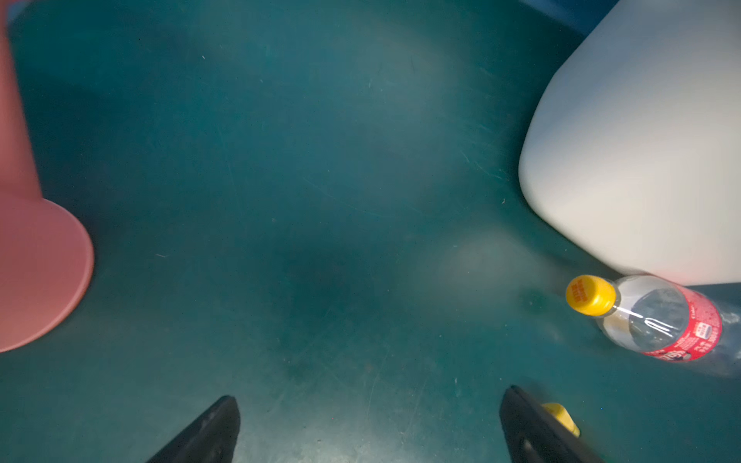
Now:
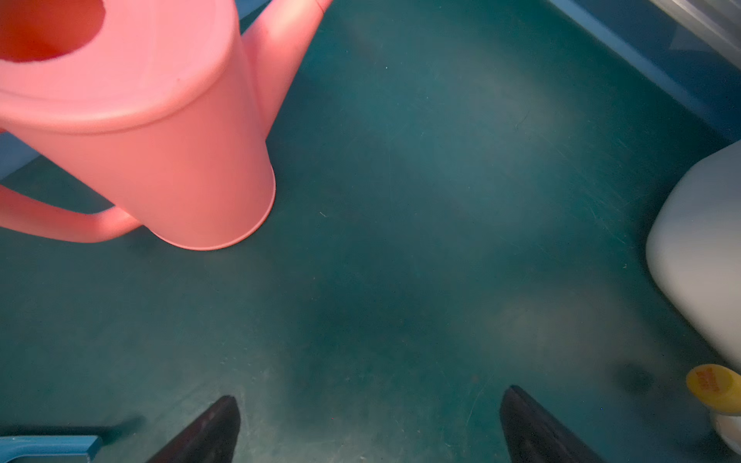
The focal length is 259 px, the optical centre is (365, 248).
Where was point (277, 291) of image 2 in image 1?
[124, 359]
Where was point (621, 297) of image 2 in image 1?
[503, 232]
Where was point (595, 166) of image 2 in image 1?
[461, 105]
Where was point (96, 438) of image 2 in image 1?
out of view
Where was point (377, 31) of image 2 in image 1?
[183, 13]
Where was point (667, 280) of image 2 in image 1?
[537, 205]
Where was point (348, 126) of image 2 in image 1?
[170, 142]
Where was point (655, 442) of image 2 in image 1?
[550, 358]
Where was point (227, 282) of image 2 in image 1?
[60, 371]
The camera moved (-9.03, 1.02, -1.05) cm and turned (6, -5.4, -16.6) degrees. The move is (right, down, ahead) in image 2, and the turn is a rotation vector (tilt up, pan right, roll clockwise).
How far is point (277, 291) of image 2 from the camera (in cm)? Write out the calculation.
Match in image 1: (124, 359)
Lens distortion: small, but non-square pixels can throw off triangulation
Estimated depth ≈ 18.5 cm
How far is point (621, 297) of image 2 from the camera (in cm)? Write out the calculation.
Match in image 1: (503, 232)
Lens distortion: small
With the camera's turn undone = (503, 232) rotated by (-6, 5.4, 16.6) degrees = (532, 305)
Parallax in x = 532 - 621 = -89 px
Pixels from centre = 532 - 365 = 167 px
Depth = (focal length * move right - pixels from centre * move ahead) / parallax = (259 * (-9.03) - 167 * (-1.05)) / (-89) = (-2338.77 - (-175.35)) / (-89) = -2163.42 / (-89) = 24.3 cm
